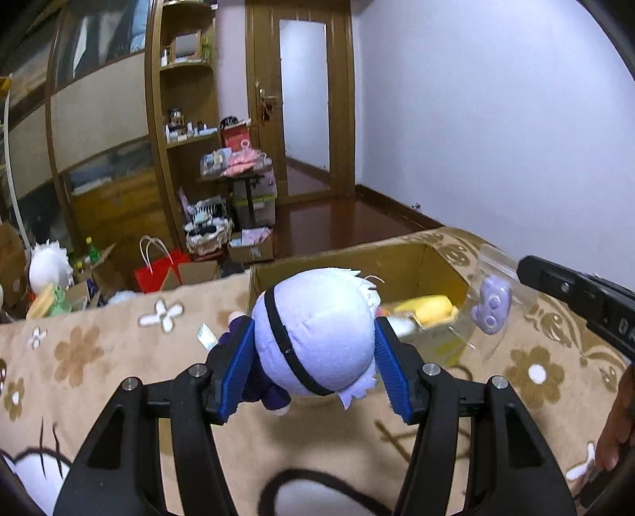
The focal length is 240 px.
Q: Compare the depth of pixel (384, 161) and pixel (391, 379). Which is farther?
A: pixel (384, 161)
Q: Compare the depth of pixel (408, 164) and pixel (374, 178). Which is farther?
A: pixel (374, 178)
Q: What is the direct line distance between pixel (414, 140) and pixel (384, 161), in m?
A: 0.39
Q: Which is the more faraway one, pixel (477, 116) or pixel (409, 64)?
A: pixel (409, 64)
